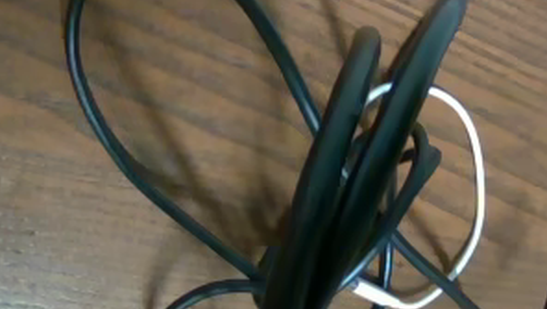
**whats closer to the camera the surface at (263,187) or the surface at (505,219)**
the surface at (263,187)

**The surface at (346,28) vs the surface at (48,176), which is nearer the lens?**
the surface at (48,176)

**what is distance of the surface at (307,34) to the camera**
249 mm

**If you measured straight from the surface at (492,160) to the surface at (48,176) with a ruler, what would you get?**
206 mm

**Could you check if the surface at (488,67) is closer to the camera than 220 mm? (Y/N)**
N

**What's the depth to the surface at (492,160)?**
298 mm

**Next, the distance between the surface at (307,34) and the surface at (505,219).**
140 mm

